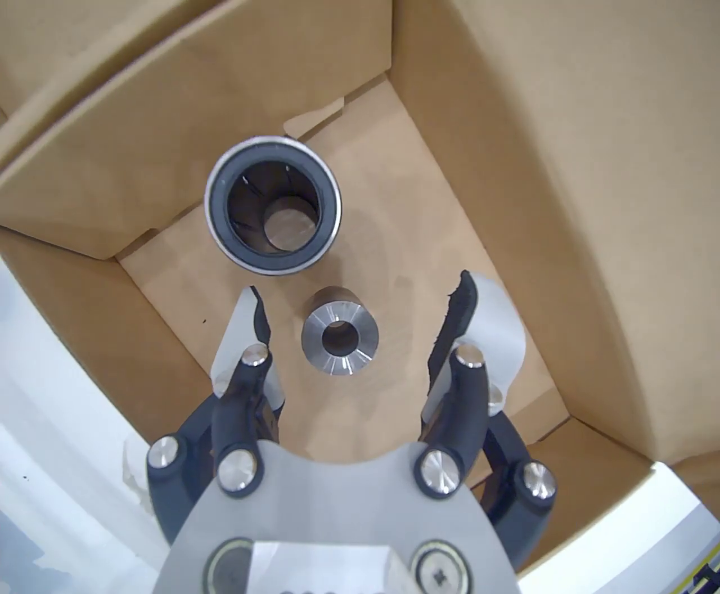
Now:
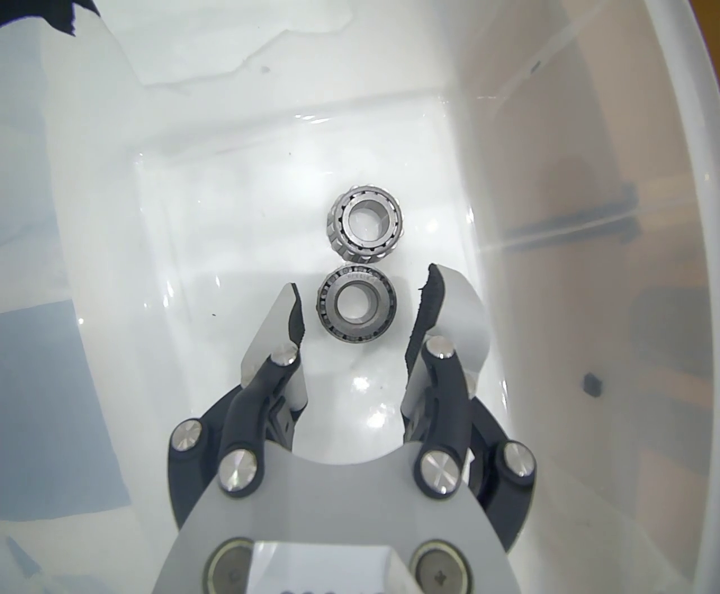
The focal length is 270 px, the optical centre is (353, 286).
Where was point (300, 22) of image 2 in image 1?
out of view
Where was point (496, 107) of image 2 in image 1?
out of view
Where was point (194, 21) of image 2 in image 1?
out of view
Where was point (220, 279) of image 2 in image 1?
out of view
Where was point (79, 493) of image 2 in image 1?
out of view
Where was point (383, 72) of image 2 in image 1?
out of view
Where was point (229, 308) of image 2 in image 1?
out of view
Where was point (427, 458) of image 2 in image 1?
on the gripper
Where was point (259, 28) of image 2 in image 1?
out of view
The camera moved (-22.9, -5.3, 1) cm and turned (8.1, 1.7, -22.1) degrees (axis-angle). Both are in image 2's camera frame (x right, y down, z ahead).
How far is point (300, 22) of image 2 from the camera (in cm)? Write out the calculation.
In image 1: out of view, so can't triangulate
Estimated depth ≈ 13.5 cm
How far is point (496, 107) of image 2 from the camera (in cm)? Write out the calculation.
In image 1: out of view, so can't triangulate
Estimated depth ≈ 11.4 cm
